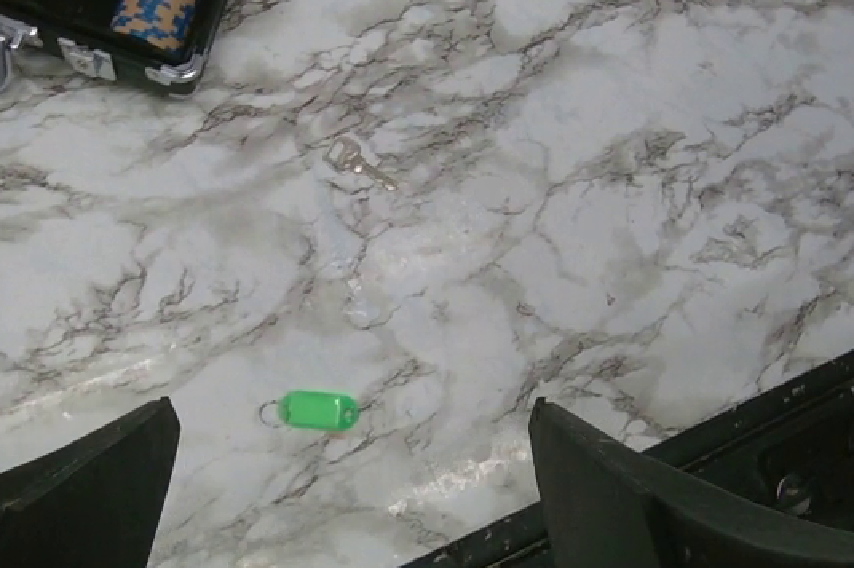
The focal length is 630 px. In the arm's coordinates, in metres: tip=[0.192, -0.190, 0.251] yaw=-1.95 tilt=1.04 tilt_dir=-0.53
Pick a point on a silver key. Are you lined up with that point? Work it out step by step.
Silver key: at (345, 157)
Spot straight below the gripper: (272, 428)
Gap right in the picture ≈ 0.044 m
Gap up in the picture ≈ 0.178 m
Picture right, in the arm's axes = (cos(yaw), sin(yaw)) = (cos(-1.95), sin(-1.95)) = (-0.370, -0.929)
Picture up, in the arm's axes = (-sin(yaw), cos(yaw)) = (0.929, -0.370)
Move = gap right × picture right + gap up × picture up = 0.044 × (-0.370, -0.929) + 0.178 × (0.929, -0.370) = (0.149, -0.107) m
Goal = tip + move = (0.192, -0.190) + (0.149, -0.107) = (0.341, -0.297) m
Length of the move = √(0.149² + (-0.107)²) = 0.183 m
Lined up (within 0.02 m)? 0.183 ≥ 0.02, so no
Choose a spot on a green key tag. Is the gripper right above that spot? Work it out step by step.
Green key tag: at (334, 412)
Spot straight below the gripper: (272, 428)
Gap right in the picture ≈ 0.038 m
Gap up in the picture ≈ 0.010 m
Picture right, in the arm's axes = (cos(yaw), sin(yaw)) = (cos(-1.95), sin(-1.95)) = (-0.370, -0.929)
Picture up, in the arm's axes = (-sin(yaw), cos(yaw)) = (0.929, -0.370)
Move = gap right × picture right + gap up × picture up = 0.038 × (-0.370, -0.929) + 0.010 × (0.929, -0.370) = (-0.005, -0.039) m
Goal = tip + move = (0.192, -0.190) + (-0.005, -0.039) = (0.187, -0.229) m
Length of the move = √((-0.005)² + (-0.039)²) = 0.039 m
Lined up (within 0.02 m)? 0.039 ≥ 0.02, so no
